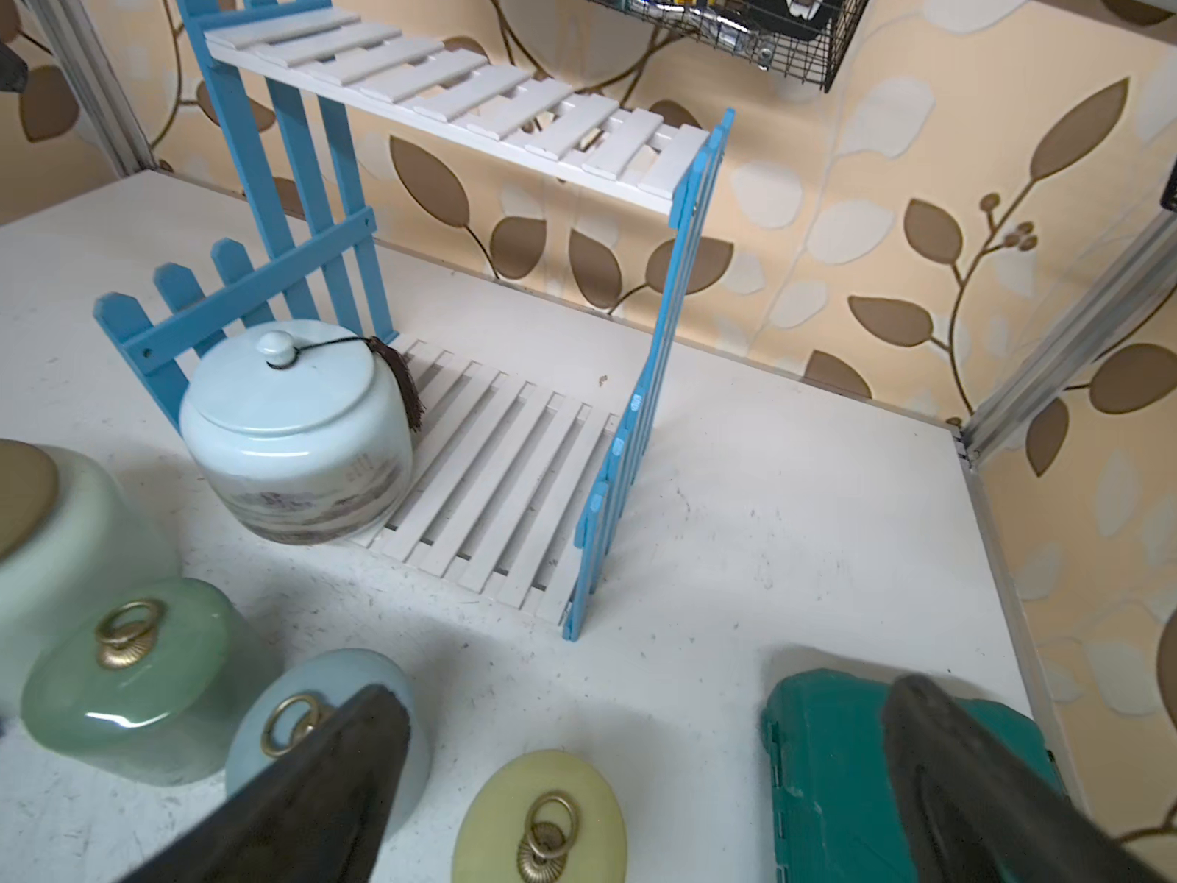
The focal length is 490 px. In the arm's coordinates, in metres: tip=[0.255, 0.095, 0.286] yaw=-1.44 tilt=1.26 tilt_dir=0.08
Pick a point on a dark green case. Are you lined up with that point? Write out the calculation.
Dark green case: pixel (838, 835)
Going straight down, the gripper lands at: (568, 857)
Offset right in the image: about 0.156 m
Offset up in the image: about 0.018 m
Image right, in the arm's axes = (cos(yaw), sin(yaw)) = (cos(-1.44), sin(-1.44)) = (0.130, -0.991)
Image up, in the arm's axes = (-sin(yaw), cos(yaw)) = (0.991, 0.130)
Move = offset right * image right + offset up * image up = 0.156 * (0.130, -0.991) + 0.018 * (0.991, 0.130) = (0.038, -0.152) m
Target = tip + move = (0.255, 0.095) + (0.038, -0.152) = (0.293, -0.057) m
Distance to move = sqrt(0.038^2 + (-0.152)^2) = 0.157 m
Lined up (within 0.02 m)? 0.157 >= 0.02, so no
